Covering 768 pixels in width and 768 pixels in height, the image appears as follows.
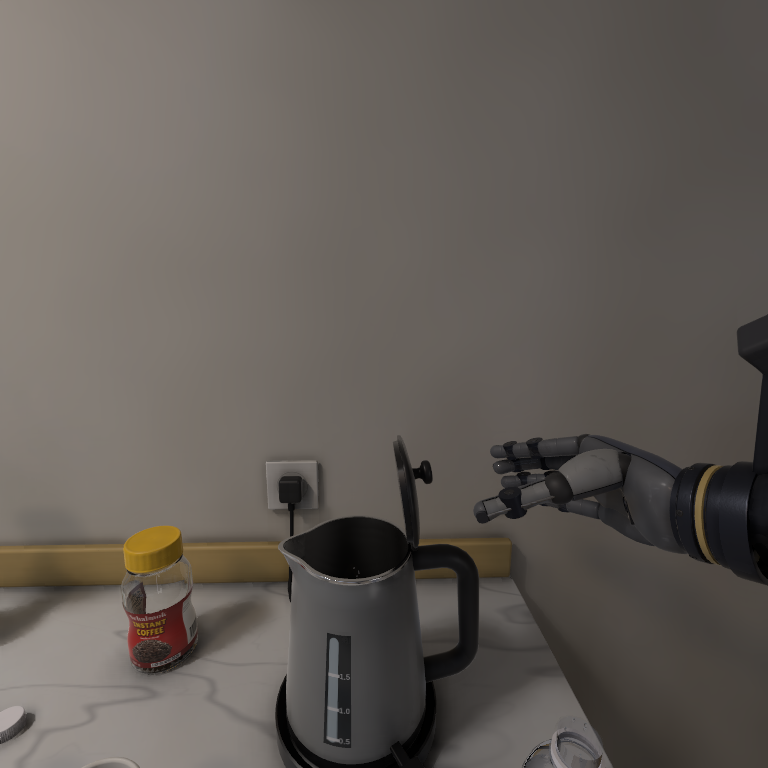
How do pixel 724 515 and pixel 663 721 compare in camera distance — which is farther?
pixel 663 721

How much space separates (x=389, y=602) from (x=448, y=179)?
55.4cm

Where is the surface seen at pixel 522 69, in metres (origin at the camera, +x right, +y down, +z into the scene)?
(0.195, -0.443, 0.554)

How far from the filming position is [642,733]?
77.9cm

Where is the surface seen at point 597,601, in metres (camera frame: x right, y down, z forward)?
(0.390, 0.398, 0.719)

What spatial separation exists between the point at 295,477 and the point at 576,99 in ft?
2.30

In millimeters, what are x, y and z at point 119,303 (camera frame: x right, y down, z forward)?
(-398, -121, 592)

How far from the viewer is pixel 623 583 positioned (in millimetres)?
714

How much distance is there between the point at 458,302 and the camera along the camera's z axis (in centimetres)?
61.0

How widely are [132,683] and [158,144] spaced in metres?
0.71

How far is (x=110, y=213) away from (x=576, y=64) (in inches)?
27.48

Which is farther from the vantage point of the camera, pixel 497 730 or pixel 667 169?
pixel 667 169

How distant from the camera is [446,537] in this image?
68.4 cm

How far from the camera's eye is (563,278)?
60.9cm

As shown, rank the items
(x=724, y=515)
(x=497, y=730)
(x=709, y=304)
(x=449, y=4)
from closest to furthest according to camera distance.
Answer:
1. (x=724, y=515)
2. (x=497, y=730)
3. (x=449, y=4)
4. (x=709, y=304)

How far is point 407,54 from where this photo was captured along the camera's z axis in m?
0.55

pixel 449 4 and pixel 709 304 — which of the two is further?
pixel 709 304

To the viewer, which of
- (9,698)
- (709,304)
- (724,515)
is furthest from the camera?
(709,304)

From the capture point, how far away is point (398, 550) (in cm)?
46.0

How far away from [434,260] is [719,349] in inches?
19.24

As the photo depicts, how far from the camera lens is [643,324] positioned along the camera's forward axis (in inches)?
24.69

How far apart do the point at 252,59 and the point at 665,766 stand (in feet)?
4.77

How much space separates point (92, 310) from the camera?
593mm
